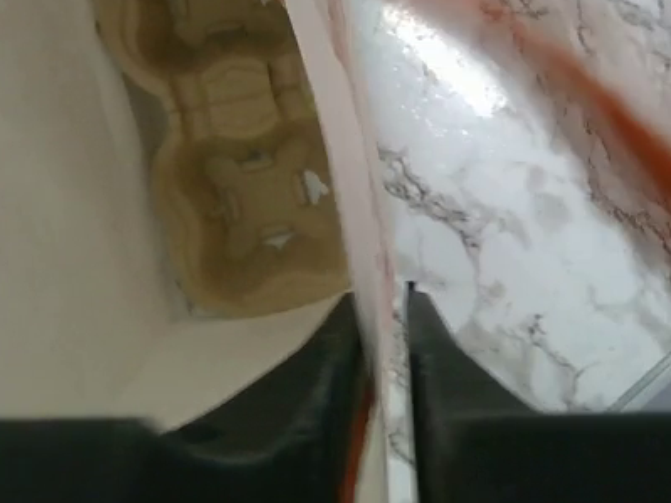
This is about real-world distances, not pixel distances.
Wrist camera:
As the crow flies, point (545,382) to point (350,418) is 35.3 cm.
Looking through the camera, point (197,4) is about 33.7 cm away.
From the look of it, point (285,283) is 36.3 cm from the camera.
distance from point (285,283) to point (111,199) is roughly 9.7 cm
The camera's distance to point (545,382) comes out to 43.5 cm.
From where the picture was taken, point (111,199) is about 34.4 cm away.
Along the depth axis, point (300,165) lies beyond point (350,418) by 25.1 cm.
